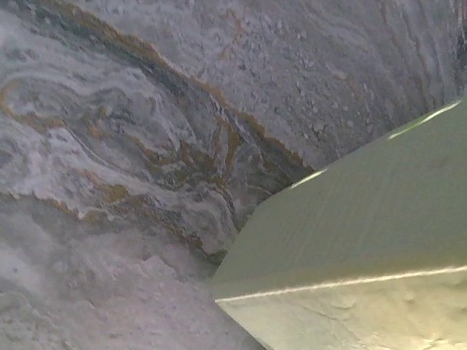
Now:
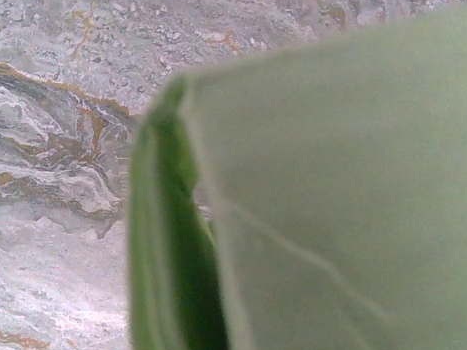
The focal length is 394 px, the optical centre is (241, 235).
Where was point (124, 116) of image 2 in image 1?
[259, 137]
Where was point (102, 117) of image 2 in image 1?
[239, 133]
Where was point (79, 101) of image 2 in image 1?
[219, 109]
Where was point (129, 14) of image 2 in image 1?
[275, 29]
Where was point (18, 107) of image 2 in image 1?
[152, 100]
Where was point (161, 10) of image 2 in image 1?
[301, 35]
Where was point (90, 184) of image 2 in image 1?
[215, 215]
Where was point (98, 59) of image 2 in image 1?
[243, 66]
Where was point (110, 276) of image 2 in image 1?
[220, 347]
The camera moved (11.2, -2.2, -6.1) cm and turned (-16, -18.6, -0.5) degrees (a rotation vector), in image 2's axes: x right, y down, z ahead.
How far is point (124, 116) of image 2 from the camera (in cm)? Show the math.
Same point in image 1: (259, 137)
Lens distortion: small
With the camera's turn undone = (259, 137) rotated by (16, 18.6, 0.5) degrees = (408, -6)
Shift in x = 408 - 124 = 284 px
Pixels from centre = 408 - 241 = 167 px
Depth = (focal length * move right - pixels from centre * move ahead) / shift = (394 * 11.2 - 167 * (-6.1)) / 284 = (4412.8 - (-1018.7)) / 284 = 5431.5 / 284 = 19.1 cm
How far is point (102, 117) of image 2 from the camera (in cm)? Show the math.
Same point in image 1: (239, 133)
Lens distortion: small
With the camera's turn undone = (239, 133) rotated by (16, 18.6, 0.5) degrees = (382, -8)
Shift in x = 382 - 102 = 280 px
Pixels from centre = 382 - 241 = 141 px
Depth = (focal length * move right - pixels from centre * move ahead) / shift = (394 * 11.2 - 141 * (-6.1)) / 280 = (4412.8 - (-860.1)) / 280 = 5272.9 / 280 = 18.8 cm
